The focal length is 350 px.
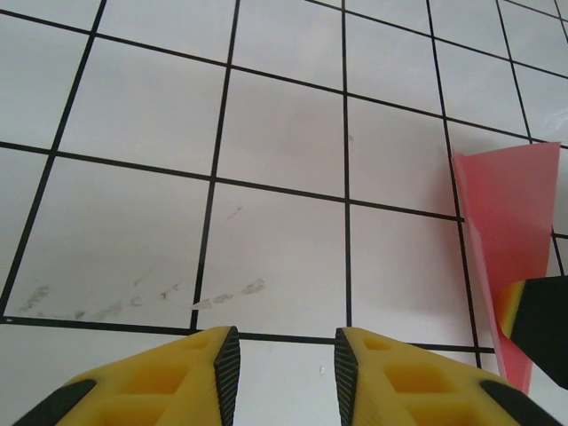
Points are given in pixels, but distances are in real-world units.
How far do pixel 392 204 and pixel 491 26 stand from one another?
0.927 ft

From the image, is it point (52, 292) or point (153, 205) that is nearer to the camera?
point (52, 292)

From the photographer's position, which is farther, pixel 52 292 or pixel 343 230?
pixel 343 230

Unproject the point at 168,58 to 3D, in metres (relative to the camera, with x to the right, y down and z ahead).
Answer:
(-0.086, -0.119, 0.264)

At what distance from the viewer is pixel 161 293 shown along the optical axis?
0.678 feet

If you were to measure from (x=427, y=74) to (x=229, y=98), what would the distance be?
7.83 inches

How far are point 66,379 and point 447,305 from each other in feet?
0.807

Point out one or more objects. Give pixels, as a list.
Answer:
- plane [511, 223]

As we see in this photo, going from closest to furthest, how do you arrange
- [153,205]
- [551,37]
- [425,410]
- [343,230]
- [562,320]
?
[425,410] < [562,320] < [153,205] < [343,230] < [551,37]

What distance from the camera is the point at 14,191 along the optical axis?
0.204 meters

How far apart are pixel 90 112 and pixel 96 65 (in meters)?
0.039

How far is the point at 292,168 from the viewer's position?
0.853 feet

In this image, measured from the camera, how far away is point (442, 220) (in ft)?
0.923

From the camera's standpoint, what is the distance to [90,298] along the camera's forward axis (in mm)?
196

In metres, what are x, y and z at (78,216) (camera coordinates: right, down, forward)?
(-0.122, 0.001, 0.209)

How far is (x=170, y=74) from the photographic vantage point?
259mm

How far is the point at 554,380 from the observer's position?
175mm

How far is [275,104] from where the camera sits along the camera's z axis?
0.276m
